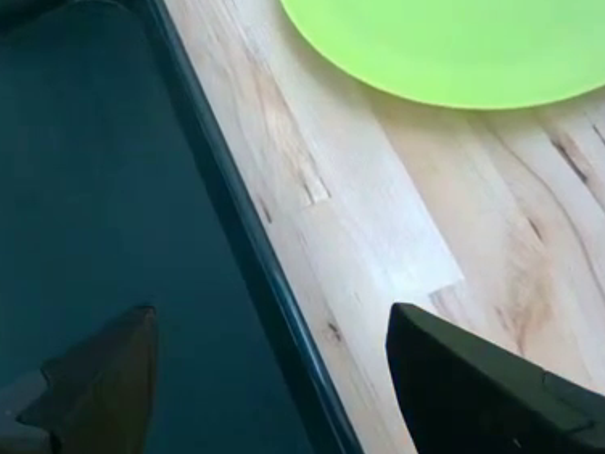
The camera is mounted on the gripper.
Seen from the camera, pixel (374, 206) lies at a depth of 30 centimeters.
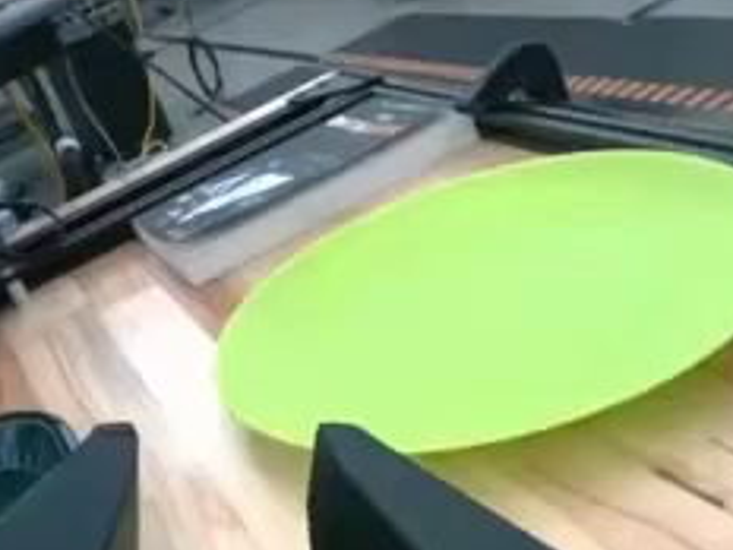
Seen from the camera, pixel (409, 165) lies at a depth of 70 centimeters.
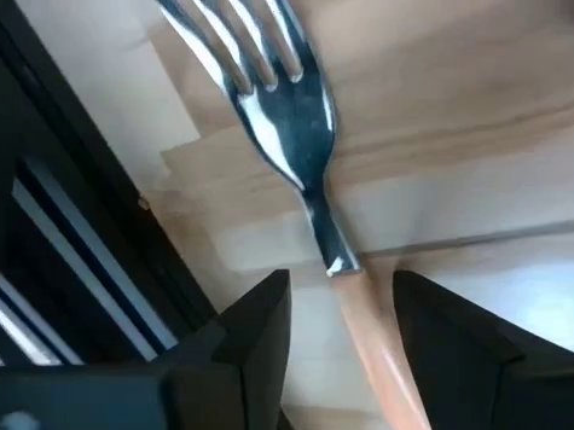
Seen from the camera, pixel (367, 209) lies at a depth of 10 centimeters.
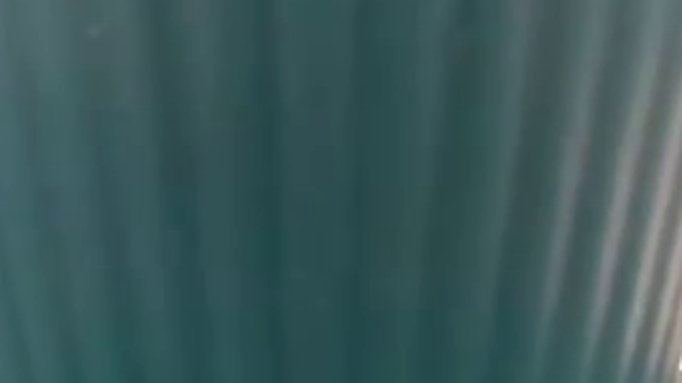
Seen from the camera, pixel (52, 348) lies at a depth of 6 centimeters.
